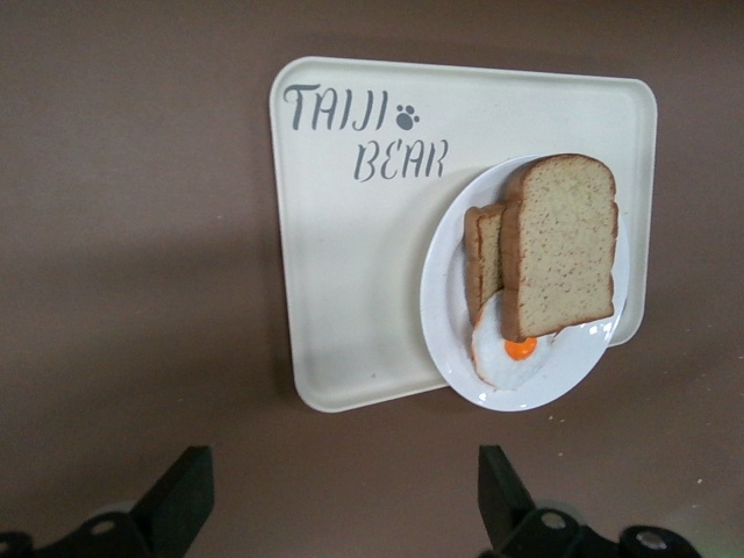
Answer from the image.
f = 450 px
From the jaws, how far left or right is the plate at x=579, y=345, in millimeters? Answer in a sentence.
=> For the fingers to line up with the plate at x=579, y=345, the hand should shift 205mm right.
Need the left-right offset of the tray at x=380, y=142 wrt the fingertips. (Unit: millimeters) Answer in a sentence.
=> Compared with the fingertips, the tray at x=380, y=142 sits off to the side by 14mm right.
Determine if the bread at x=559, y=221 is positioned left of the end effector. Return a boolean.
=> False
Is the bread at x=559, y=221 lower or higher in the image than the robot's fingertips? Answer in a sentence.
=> In the image, the bread at x=559, y=221 appears higher than the robot's fingertips.
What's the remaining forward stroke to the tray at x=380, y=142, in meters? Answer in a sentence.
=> Measured along the approach axis, the fingertips are short of the tray at x=380, y=142 by 0.198m.
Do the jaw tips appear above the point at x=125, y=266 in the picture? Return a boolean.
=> False.
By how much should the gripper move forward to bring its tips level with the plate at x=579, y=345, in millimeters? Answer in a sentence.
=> Depth-wise, along the approach, the plate at x=579, y=345 lies in front of the fingers by 264mm.
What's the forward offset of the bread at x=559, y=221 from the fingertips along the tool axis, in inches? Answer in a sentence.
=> Looking down the gripper's axis, the fingertips are behind the bread at x=559, y=221 by 7.7in.
